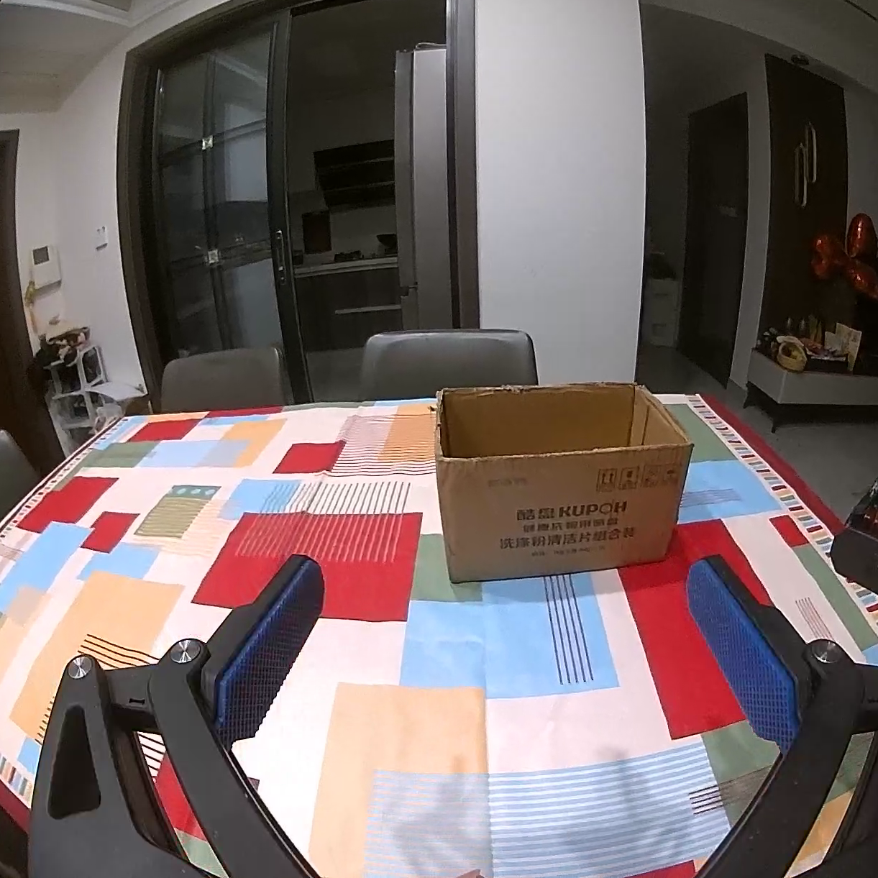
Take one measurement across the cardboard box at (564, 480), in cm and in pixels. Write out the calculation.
Real size ≈ 20.5 cm
Opposite edges: (561, 386), (568, 571)
Size in the image = √((568 − 561)² + (571 − 386)²) = 185 px
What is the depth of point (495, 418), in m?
0.506
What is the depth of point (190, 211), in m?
1.339
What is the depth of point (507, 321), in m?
1.567
